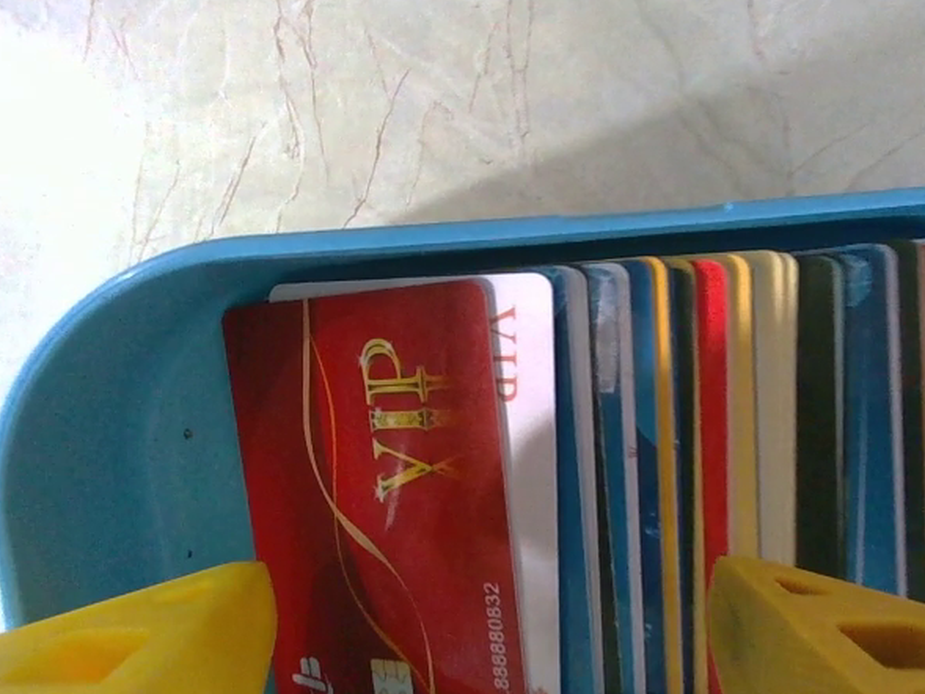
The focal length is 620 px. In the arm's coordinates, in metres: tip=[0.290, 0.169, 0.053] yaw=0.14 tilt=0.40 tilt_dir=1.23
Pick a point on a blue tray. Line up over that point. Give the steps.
Blue tray: at (109, 366)
Where the gripper would land: (476, 562)
Gap right in the picture ≈ -0.059 m
Gap up in the picture ≈ 0.036 m
Picture right, in the arm's axes = (cos(yaw), sin(yaw)) = (cos(0.14), sin(0.14)) = (0.990, 0.140)
Picture up, in the arm's axes = (-sin(yaw), cos(yaw)) = (-0.140, 0.990)
Move = gap right × picture right + gap up × picture up = -0.059 × (0.990, 0.140) + 0.036 × (-0.140, 0.990) = (-0.063, 0.027) m
Goal = tip + move = (0.290, 0.169) + (-0.063, 0.027) = (0.227, 0.196) m
Distance to move = √((-0.063)² + 0.027²) = 0.069 m
Lined up before moving (within 0.02 m)? 0.069 ≥ 0.02, so no
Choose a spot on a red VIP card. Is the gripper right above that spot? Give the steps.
Red VIP card: at (365, 393)
Where the gripper would land: (476, 562)
Gap right in the picture ≈ -0.018 m
Gap up in the picture ≈ 0.030 m
Picture right, in the arm's axes = (cos(yaw), sin(yaw)) = (cos(0.14), sin(0.14)) = (0.990, 0.140)
Picture up, in the arm's axes = (-sin(yaw), cos(yaw)) = (-0.140, 0.990)
Move = gap right × picture right + gap up × picture up = -0.018 × (0.990, 0.140) + 0.030 × (-0.140, 0.990) = (-0.022, 0.027) m
Goal = tip + move = (0.290, 0.169) + (-0.022, 0.027) = (0.268, 0.196) m
Distance to move = √((-0.022)² + 0.027²) = 0.035 m
Lined up (within 0.02 m)? 0.035 ≥ 0.02, so no
